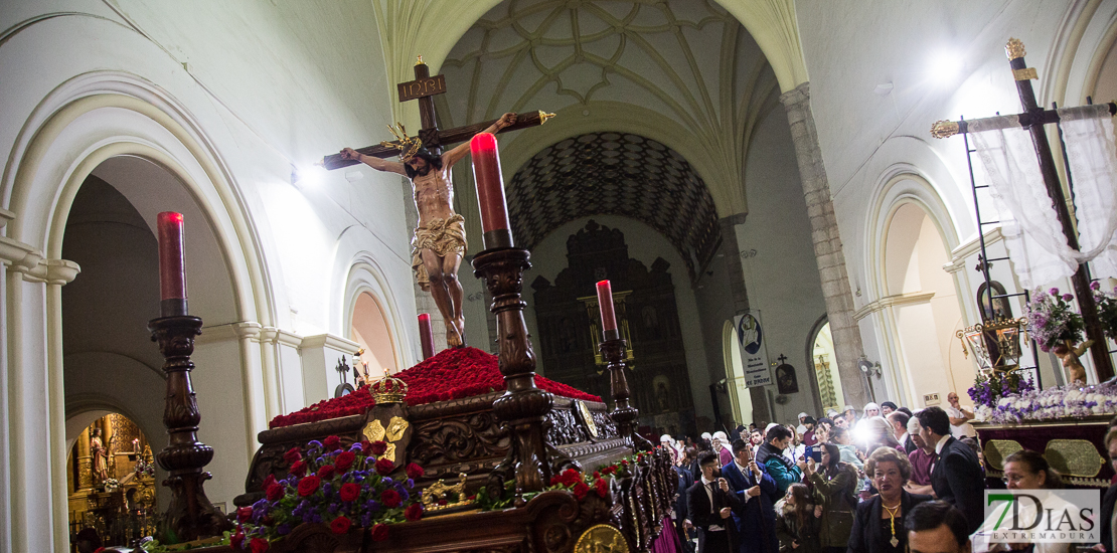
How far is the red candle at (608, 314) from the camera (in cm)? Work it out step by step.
Edges: (602, 280), (612, 340)
Real span ≈ 38.4 cm
Span in pixels = sqrt((612 - 602)^2 + (340 - 280)^2) = 61 px
Focal length ≈ 780 px
Distance from the camera = focal length * real span / span in pixels = 780 * 38.4 / 61 = 491.0 cm
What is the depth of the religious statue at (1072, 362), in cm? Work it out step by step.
Edges: (1084, 341), (1084, 385)
Real span ≈ 28.0 cm
Span in pixels = 385 - 341 = 44 px
Distance from the camera = focal length * real span / span in pixels = 780 * 28.0 / 44 = 496.4 cm
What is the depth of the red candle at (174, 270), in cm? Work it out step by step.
Edges: (169, 211), (174, 316)
Real span ≈ 35.1 cm
Span in pixels = sqrt((174 - 169)^2 + (316 - 211)^2) = 105 px
Distance from the camera = focal length * real span / span in pixels = 780 * 35.1 / 105 = 260.7 cm
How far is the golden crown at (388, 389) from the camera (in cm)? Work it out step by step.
Edges: (368, 388), (407, 388)
Real span ≈ 13.8 cm
Span in pixels = 407 - 368 = 39 px
Distance from the camera = focal length * real span / span in pixels = 780 * 13.8 / 39 = 276.0 cm
